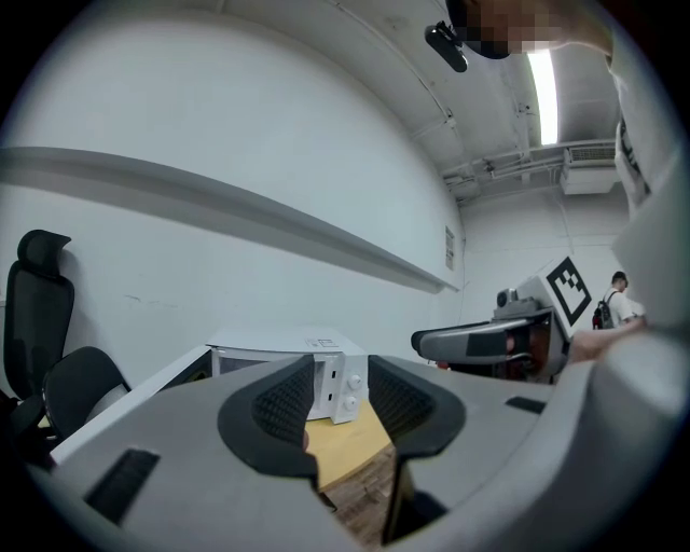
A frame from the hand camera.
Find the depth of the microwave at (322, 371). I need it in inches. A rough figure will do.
about 17 in

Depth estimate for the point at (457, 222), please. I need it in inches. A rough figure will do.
about 99 in

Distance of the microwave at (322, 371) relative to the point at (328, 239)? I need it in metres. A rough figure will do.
about 0.74 m

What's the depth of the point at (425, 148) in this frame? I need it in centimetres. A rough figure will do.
about 180 cm

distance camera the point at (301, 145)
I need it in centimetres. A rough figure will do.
about 69 cm

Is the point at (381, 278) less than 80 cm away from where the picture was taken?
nope

